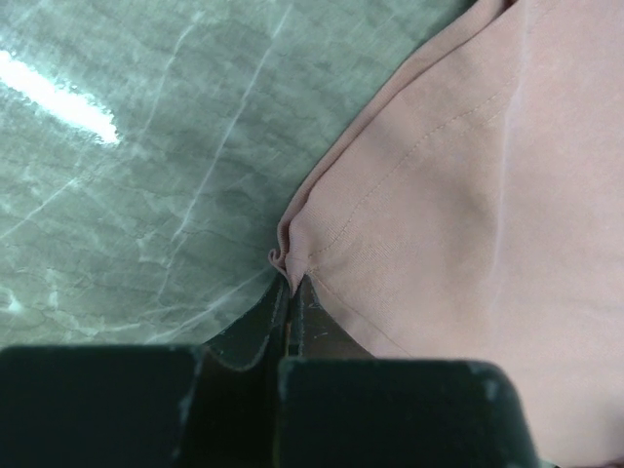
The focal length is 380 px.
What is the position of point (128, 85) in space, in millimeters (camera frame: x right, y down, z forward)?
(-52, -43, 108)

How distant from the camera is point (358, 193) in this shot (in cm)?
14.4

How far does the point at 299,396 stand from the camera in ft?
0.103

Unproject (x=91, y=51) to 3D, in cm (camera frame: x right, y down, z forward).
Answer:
(-5.9, -5.0, 10.2)

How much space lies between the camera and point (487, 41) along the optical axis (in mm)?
128

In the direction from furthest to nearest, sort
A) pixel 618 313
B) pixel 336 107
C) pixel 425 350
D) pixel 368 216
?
pixel 618 313
pixel 425 350
pixel 368 216
pixel 336 107

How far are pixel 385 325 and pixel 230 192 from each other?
0.097m

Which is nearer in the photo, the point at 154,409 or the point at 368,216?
the point at 154,409

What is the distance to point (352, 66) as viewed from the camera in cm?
12.4

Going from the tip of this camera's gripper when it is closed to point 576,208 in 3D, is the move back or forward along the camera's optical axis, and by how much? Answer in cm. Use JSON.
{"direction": "forward", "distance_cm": 2.9}

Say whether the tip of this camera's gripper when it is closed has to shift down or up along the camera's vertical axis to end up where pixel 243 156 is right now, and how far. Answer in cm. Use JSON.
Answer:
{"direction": "up", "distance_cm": 4.4}

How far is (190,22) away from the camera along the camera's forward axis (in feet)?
0.346

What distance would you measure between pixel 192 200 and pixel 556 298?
7.71 inches

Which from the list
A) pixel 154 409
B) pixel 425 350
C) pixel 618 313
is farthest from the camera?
pixel 618 313

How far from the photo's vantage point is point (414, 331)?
18.6 cm

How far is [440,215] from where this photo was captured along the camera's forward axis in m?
0.157

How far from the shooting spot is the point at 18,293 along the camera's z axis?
0.126 meters

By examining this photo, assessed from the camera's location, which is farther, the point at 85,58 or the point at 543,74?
the point at 543,74

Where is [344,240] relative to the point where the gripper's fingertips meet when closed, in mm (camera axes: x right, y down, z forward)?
(19, -16, 1)

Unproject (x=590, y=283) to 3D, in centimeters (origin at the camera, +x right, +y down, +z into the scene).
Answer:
(15.4, 2.6, 20.8)

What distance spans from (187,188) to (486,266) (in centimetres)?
13.5

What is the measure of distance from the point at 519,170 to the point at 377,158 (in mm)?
65

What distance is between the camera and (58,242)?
0.122m

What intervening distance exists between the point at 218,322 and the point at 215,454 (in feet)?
0.374

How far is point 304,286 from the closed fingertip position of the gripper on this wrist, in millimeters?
23

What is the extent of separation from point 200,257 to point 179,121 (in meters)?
0.049

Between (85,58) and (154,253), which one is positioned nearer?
(85,58)
